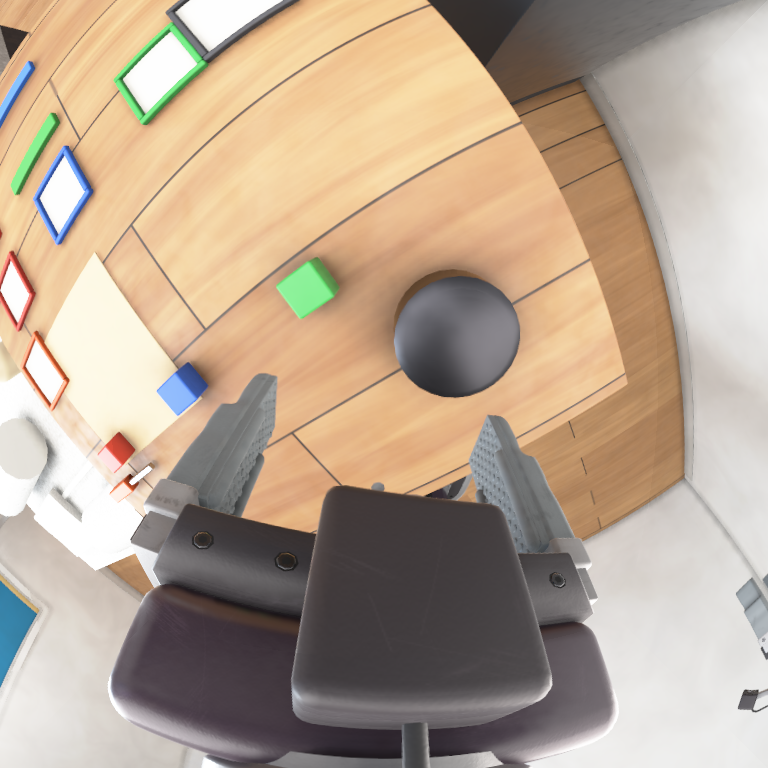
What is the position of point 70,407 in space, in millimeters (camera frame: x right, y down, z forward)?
(-384, 29, 305)

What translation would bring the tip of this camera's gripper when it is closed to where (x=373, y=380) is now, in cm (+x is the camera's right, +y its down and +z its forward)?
(-0.6, -2.0, 12.8)

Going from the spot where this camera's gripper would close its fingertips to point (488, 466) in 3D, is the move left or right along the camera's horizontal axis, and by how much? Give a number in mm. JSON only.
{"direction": "right", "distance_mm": 46}

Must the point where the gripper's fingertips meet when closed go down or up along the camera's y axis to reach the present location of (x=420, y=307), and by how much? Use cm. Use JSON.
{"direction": "up", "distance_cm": 6.7}

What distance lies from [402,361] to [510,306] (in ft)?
0.28

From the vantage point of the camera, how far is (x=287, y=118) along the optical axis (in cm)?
19.2

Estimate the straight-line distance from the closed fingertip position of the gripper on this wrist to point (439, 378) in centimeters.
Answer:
9.8

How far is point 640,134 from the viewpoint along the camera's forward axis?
2.100 ft

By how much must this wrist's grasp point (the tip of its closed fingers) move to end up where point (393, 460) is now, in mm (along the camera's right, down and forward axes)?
(11, 55, 165)

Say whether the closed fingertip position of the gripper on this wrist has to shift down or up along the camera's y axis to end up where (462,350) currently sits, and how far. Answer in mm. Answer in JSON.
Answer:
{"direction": "up", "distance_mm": 40}

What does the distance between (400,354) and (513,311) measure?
84 mm

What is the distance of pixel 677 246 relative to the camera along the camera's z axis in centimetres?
79.9

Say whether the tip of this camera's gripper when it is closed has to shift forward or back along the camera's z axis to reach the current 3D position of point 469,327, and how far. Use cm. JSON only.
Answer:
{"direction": "forward", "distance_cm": 6.9}

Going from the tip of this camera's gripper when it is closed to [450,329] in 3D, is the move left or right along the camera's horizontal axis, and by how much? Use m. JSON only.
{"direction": "right", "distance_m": 0.046}

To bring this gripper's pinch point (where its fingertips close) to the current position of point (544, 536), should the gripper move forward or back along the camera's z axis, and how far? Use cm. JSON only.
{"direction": "back", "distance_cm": 6.6}

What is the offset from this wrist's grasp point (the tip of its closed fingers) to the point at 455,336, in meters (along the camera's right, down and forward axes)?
(0.050, -0.049, 0.072)

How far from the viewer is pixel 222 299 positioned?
0.25 metres

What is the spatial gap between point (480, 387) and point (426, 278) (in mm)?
87

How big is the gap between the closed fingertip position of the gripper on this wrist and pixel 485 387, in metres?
0.12

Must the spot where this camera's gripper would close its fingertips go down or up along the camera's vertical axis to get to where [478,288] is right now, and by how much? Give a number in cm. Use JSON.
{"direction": "up", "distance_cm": 7.9}
